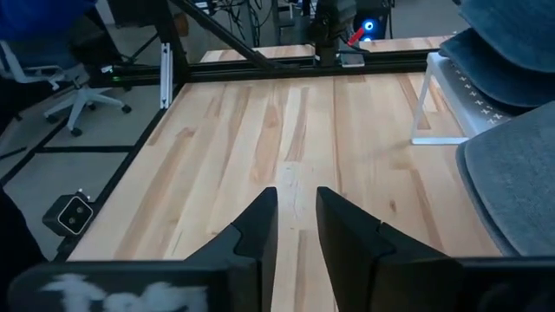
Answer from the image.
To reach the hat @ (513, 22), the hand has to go right.
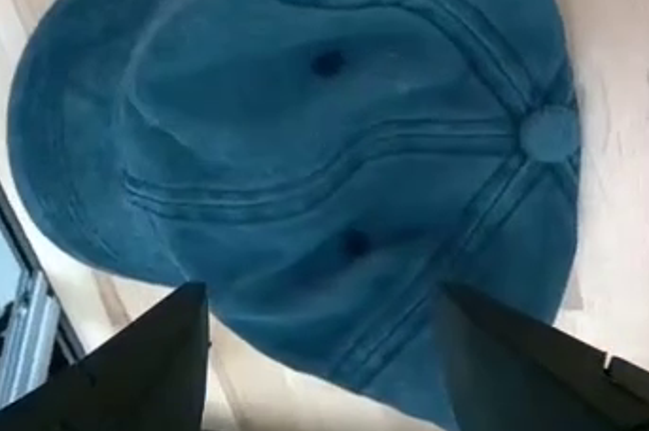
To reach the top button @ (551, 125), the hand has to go right.
